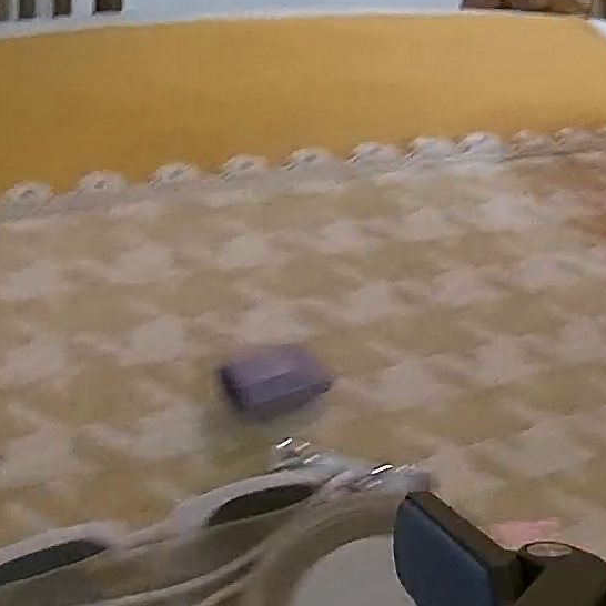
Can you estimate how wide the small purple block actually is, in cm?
About 2.3 cm
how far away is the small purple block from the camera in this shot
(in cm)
About 28.1 cm
